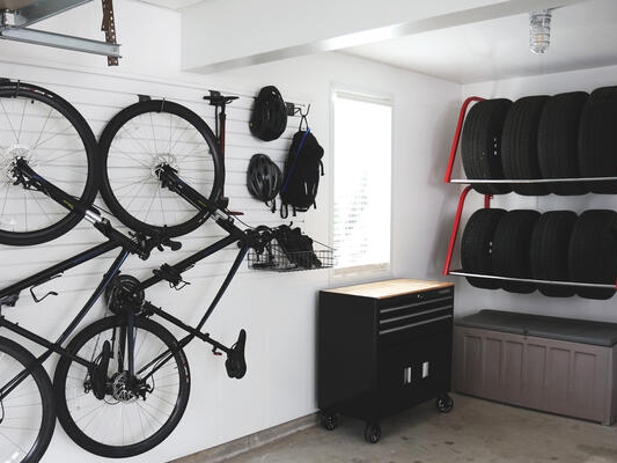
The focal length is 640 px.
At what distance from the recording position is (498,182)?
4.80 metres

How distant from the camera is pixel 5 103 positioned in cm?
279

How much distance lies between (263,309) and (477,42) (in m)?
2.20

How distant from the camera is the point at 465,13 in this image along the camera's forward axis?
248 cm

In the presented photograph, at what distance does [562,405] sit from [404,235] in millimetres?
1673

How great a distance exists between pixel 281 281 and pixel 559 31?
2299mm

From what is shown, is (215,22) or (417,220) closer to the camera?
(215,22)

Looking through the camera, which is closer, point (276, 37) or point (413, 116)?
point (276, 37)

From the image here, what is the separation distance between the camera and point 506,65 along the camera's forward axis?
4967mm

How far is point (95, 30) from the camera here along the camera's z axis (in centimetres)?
310

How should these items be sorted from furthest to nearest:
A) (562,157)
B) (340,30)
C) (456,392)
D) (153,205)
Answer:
(456,392), (562,157), (153,205), (340,30)

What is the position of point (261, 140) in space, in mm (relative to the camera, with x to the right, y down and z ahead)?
(-293, -558, 3927)

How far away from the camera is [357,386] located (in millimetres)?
4169

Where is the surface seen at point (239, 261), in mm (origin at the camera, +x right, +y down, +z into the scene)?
(-385, 163, 3527)

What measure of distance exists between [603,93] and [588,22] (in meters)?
0.80

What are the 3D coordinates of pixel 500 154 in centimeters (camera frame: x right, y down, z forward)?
(143, -58, 488)

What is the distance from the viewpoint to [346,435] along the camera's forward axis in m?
4.26

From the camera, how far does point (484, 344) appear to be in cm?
506

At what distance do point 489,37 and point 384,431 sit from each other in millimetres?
2657

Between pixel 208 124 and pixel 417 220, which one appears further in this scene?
pixel 417 220

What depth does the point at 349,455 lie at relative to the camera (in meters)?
3.95

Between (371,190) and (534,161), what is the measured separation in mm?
1168

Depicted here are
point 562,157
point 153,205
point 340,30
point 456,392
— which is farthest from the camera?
point 456,392
